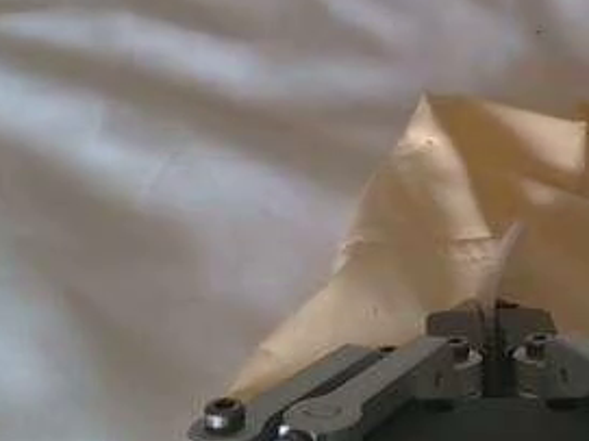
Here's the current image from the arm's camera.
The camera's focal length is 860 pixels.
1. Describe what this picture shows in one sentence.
A dark robot gripper is at a creased, tan sheet of material that lies on a pale, wrinkled surface.
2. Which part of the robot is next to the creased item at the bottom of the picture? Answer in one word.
Gripper
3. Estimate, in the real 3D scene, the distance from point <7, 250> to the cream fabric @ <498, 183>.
0.137 meters.
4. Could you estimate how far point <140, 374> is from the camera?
0.227 meters.
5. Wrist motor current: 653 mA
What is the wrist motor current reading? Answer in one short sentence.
The wrist motor current is 653 mA.
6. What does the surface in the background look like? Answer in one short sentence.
It looks like pale, wrinkled fabric.
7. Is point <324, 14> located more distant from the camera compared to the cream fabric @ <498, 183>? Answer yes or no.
Yes.
